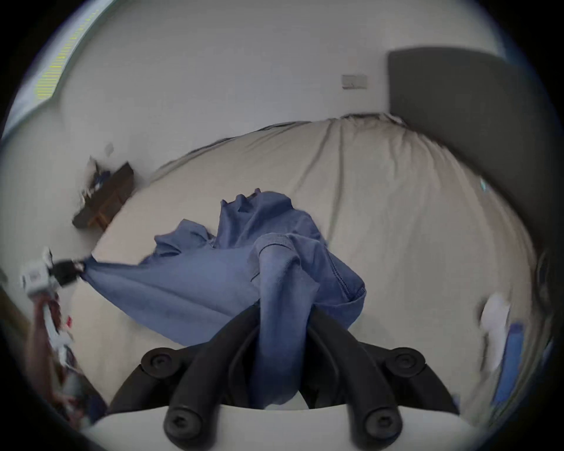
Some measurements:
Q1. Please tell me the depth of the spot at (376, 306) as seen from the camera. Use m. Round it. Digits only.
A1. 0.20

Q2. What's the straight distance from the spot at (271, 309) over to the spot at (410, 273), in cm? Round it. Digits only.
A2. 25

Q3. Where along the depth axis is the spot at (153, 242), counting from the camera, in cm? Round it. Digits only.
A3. 43

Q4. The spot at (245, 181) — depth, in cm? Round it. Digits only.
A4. 52

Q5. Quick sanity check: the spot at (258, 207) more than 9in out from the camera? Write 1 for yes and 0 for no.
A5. 1

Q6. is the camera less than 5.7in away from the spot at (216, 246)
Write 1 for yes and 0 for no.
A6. 0

